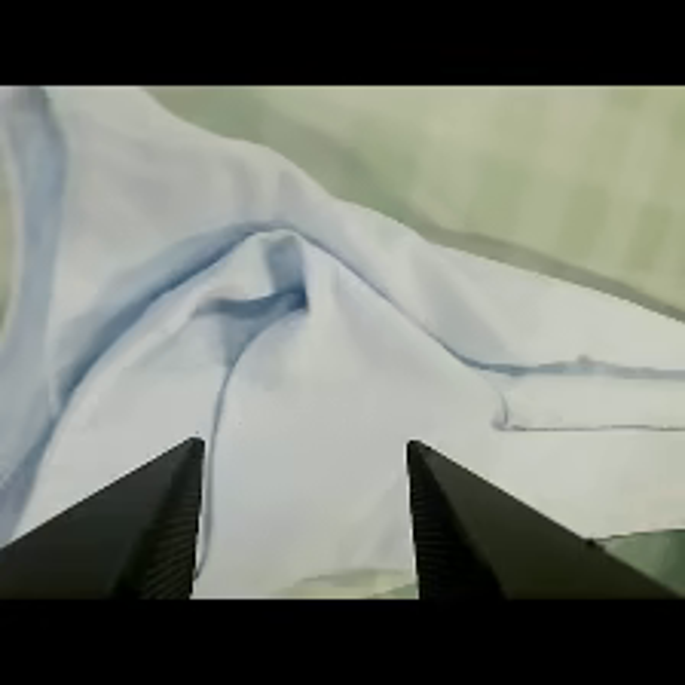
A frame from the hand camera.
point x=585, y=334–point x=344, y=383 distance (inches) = 7.0
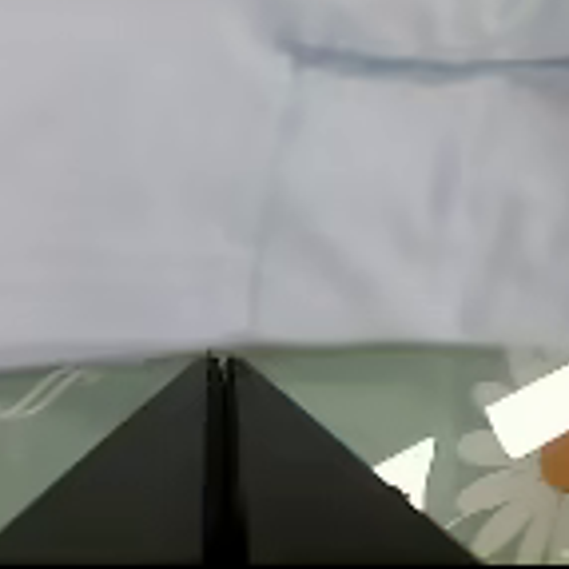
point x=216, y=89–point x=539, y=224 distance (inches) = 5.6
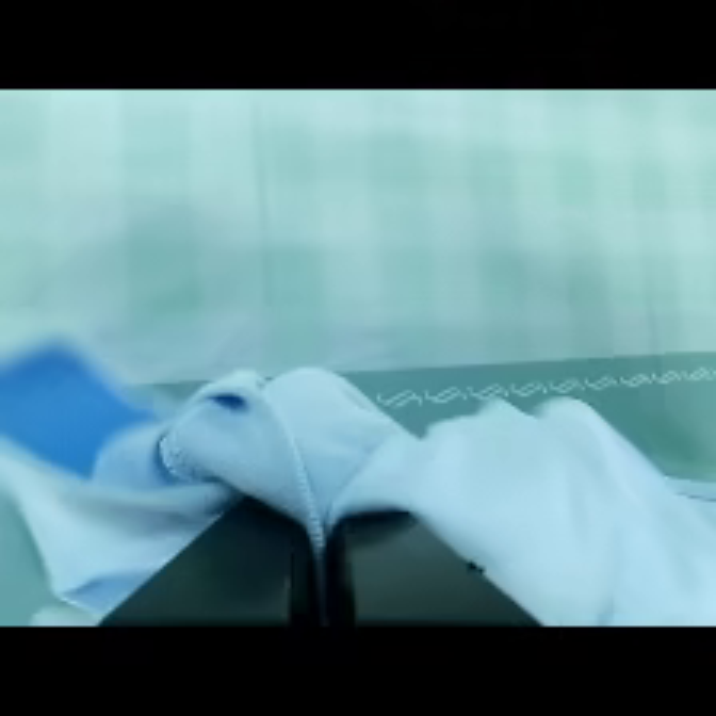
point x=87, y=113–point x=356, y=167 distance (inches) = 6.2
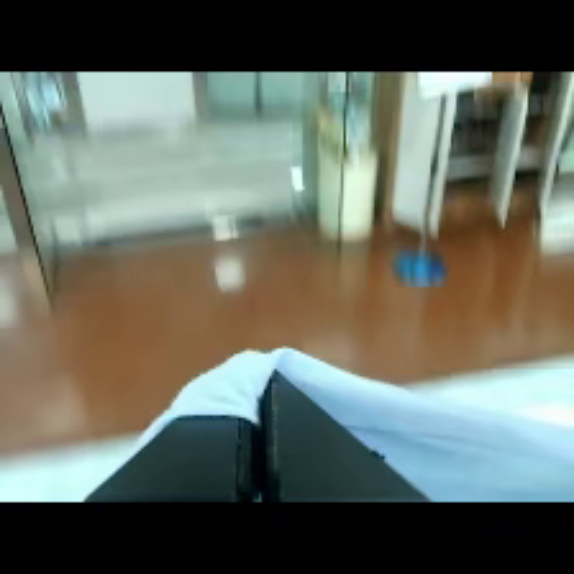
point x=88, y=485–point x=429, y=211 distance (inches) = 59.1
